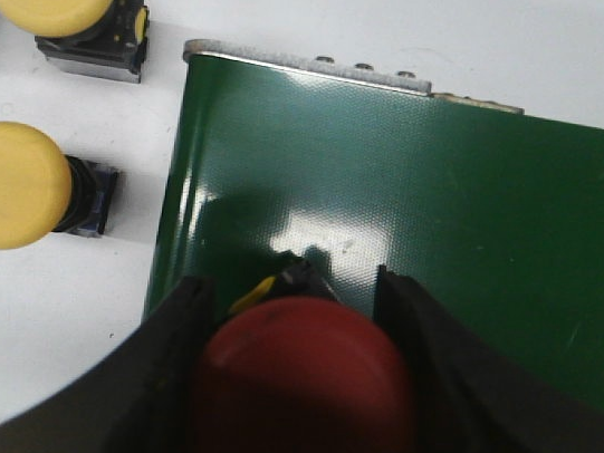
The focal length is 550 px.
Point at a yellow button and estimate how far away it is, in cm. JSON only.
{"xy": [3, 174], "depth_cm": 16.2}
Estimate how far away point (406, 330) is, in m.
0.11
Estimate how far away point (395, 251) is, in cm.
17.6
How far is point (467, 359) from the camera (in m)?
0.09
